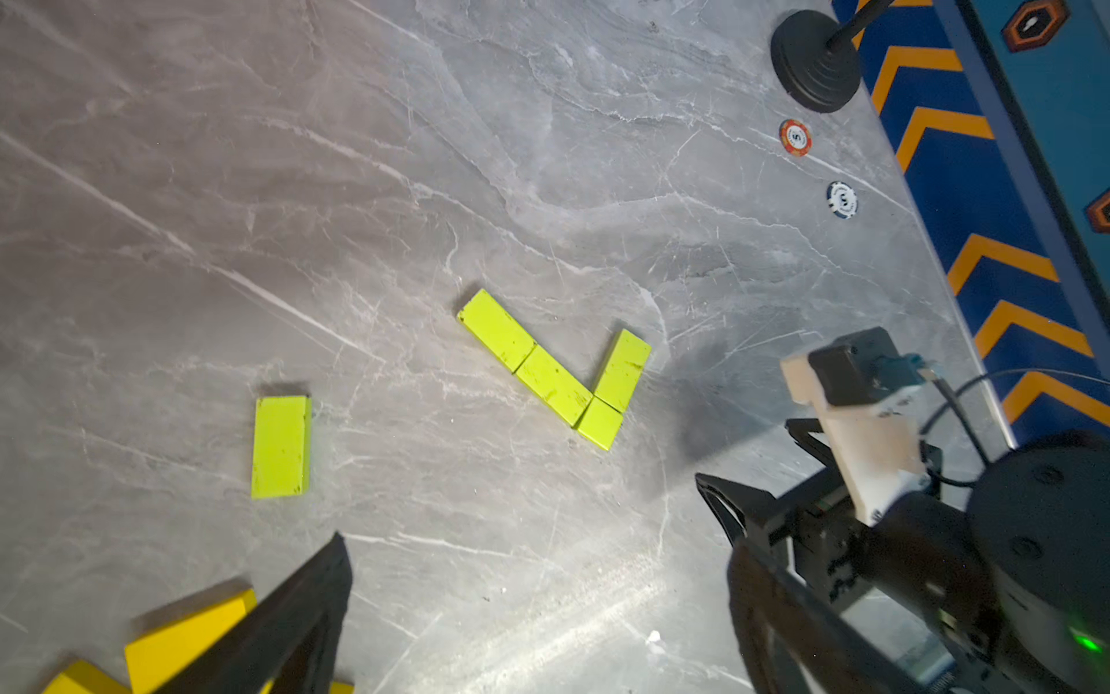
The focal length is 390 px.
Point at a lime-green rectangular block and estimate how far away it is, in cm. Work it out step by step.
Pixel: (545, 377)
Endpoints: (526, 359), (583, 411)
Size in the image = √((583 − 526)² + (411 − 359)²) = 77 px
Actual size ≈ 5.9 cm
Distance from the camera = focal length × actual size ÷ size in the image = 390 × 5.9 ÷ 77 = 29.9 cm
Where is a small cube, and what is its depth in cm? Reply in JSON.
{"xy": [599, 425], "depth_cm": 30.8}
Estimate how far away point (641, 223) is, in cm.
36.4
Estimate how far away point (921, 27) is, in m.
0.463
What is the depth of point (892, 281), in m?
0.429
